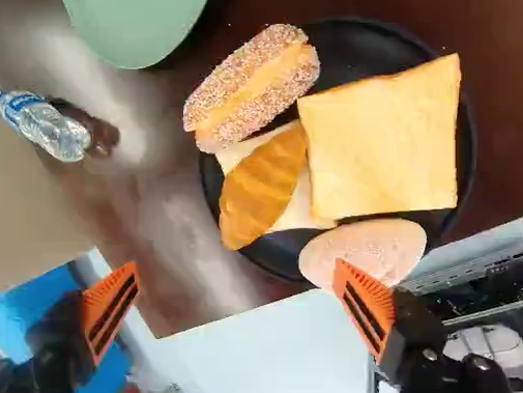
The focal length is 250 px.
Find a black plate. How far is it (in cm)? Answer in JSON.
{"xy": [340, 51], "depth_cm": 20.8}
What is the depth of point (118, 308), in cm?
15.1
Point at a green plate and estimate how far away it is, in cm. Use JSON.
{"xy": [139, 4], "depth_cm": 28.2}
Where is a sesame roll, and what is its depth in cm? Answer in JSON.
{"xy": [251, 87], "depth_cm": 19.7}
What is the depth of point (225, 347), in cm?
151.3
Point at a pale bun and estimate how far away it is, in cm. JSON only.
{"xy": [365, 248], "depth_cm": 19.7}
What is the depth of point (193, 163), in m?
0.32
